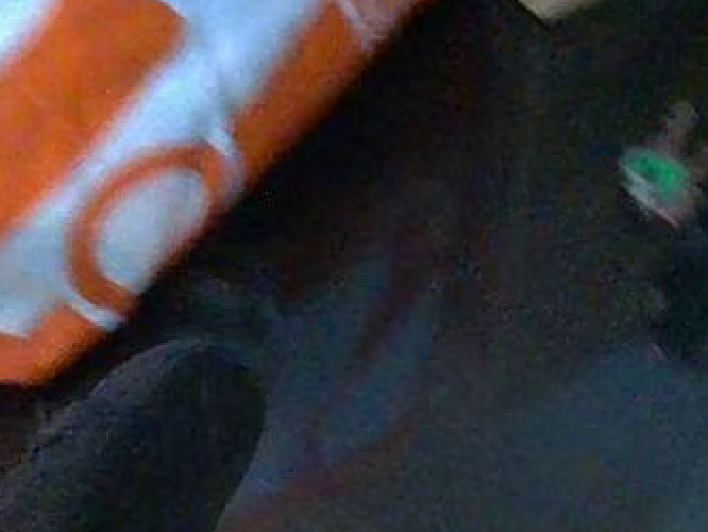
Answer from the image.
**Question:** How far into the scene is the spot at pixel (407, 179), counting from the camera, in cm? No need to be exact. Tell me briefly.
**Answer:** Roughly 32 cm from the viewpoint.

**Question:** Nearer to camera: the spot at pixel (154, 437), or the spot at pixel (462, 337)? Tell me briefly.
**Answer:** The spot at pixel (154, 437) is closer.

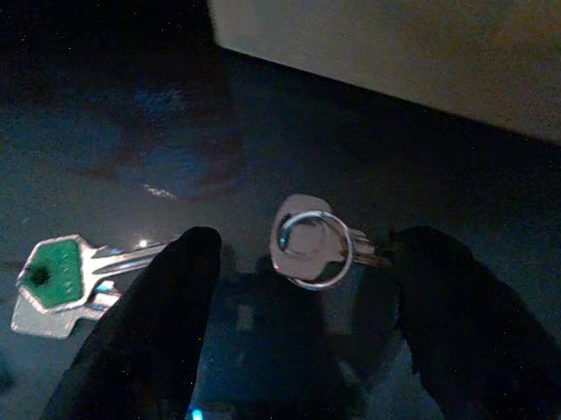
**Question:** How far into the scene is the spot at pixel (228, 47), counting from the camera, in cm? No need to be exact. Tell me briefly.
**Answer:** Roughly 13 cm from the viewpoint.

